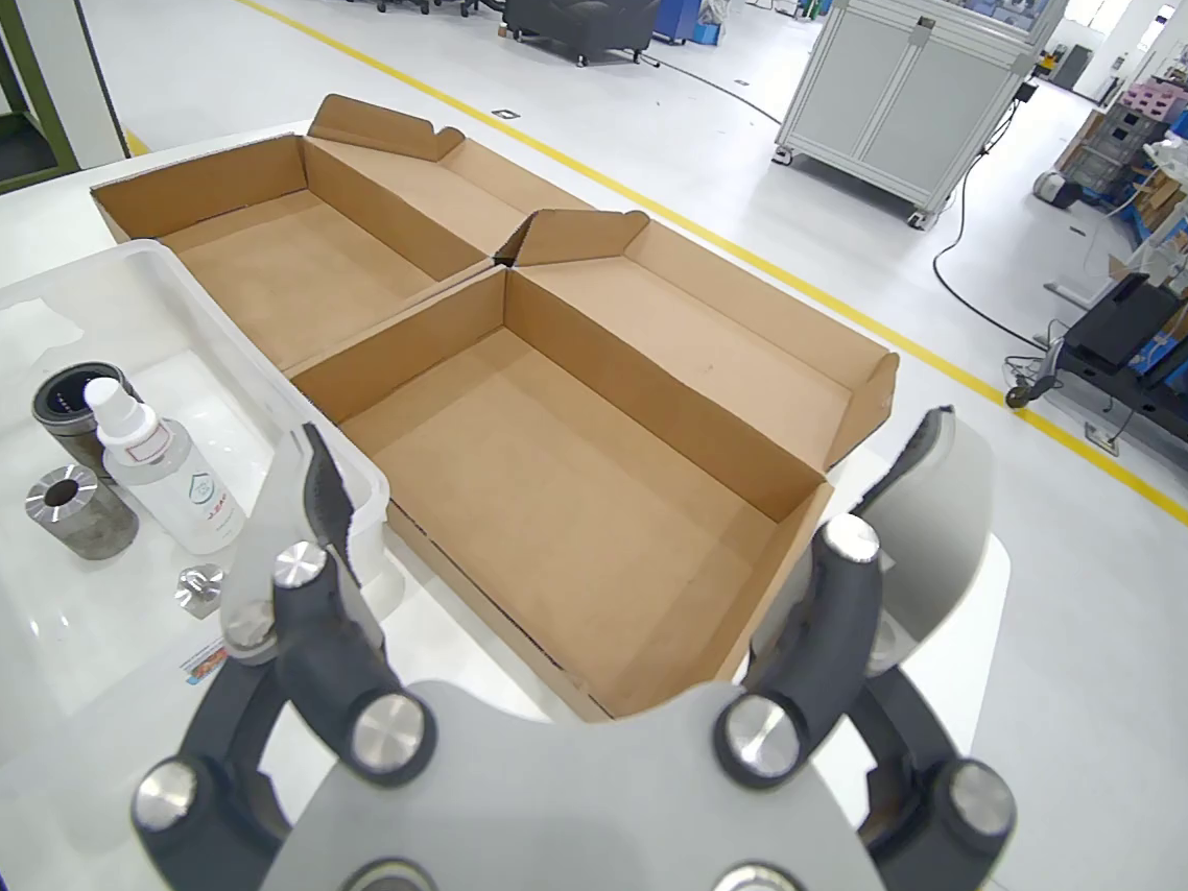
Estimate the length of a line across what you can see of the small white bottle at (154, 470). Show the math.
True size ≈ 4.0 cm
Edges: (132, 494), (189, 436)
Apparent size = √((189 - 132)² + (494 - 436)²) = 81 px
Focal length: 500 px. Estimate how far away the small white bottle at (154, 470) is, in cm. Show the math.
Depth = focal length × true size / apparent size = 500 × 4.0 / 81 = 24.7 cm
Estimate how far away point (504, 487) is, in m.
0.375
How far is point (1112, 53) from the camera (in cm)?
413.4
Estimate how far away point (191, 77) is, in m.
2.131
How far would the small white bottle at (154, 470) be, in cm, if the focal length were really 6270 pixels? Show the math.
Depth = focal length × true size / apparent size = 6270 × 4.0 / 81 = 309.6 cm
